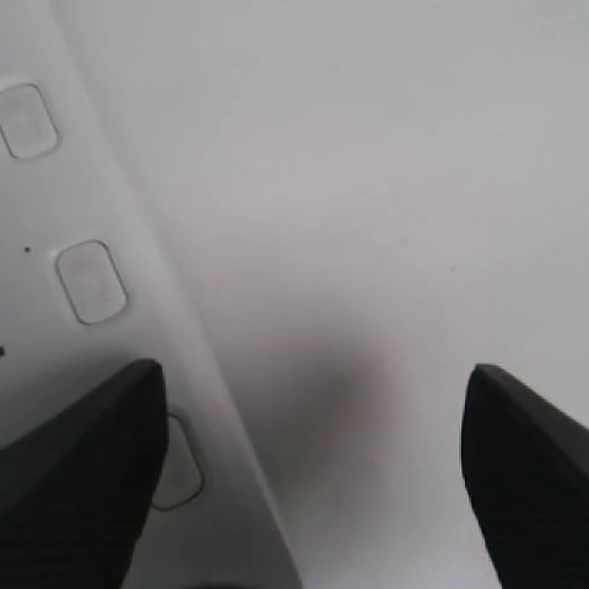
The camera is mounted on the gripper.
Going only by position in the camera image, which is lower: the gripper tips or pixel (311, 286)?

the gripper tips

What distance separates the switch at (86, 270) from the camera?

13.2 cm

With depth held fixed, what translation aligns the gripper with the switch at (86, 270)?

4.9 cm to the left, 2.7 cm up

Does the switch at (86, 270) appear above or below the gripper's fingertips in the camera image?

above

